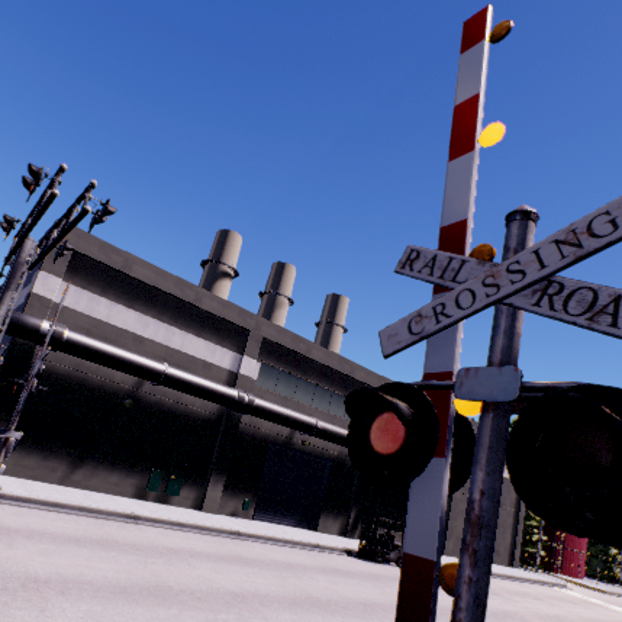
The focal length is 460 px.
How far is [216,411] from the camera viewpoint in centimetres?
2390

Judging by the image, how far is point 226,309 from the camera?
2475cm

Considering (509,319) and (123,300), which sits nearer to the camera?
(509,319)

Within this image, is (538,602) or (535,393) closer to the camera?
(535,393)

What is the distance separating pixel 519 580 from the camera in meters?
34.5

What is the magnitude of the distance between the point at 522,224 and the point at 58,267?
20062 mm

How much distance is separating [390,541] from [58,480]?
17219mm

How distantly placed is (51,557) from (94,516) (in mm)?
5899

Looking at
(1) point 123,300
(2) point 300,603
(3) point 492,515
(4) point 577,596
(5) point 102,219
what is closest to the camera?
(3) point 492,515

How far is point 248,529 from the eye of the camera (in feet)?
68.2

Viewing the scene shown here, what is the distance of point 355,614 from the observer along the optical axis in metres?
12.6

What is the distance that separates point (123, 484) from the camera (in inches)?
790

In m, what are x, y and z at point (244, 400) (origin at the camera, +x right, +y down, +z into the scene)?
(-3.49, 4.70, 23.31)

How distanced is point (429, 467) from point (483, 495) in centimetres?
43

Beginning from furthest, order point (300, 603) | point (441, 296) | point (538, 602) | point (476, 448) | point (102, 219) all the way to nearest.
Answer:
1. point (538, 602)
2. point (300, 603)
3. point (102, 219)
4. point (441, 296)
5. point (476, 448)

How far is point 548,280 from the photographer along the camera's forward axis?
313 centimetres

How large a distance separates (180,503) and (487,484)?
22.2 m

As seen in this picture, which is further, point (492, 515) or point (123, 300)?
point (123, 300)

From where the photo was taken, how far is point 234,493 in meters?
24.0

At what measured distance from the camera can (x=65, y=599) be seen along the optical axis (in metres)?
7.69

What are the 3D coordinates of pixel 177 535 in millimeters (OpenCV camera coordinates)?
(-4996, 8457, 16211)

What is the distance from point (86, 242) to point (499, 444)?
20.9m

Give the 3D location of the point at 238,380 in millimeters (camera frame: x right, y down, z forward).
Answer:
(-4021, 3882, 24782)
